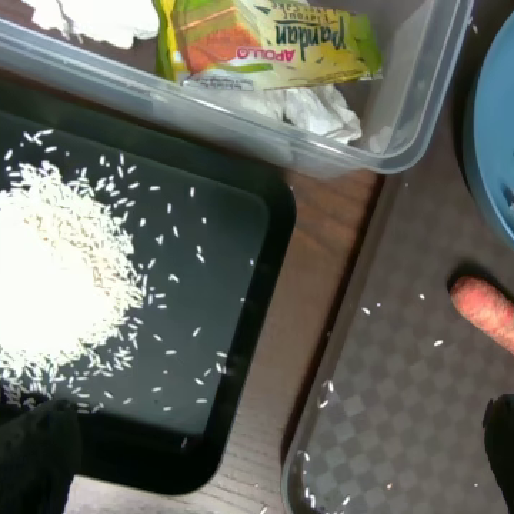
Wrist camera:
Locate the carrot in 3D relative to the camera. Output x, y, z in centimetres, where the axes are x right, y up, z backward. (12.8, -3.0, -29.1)
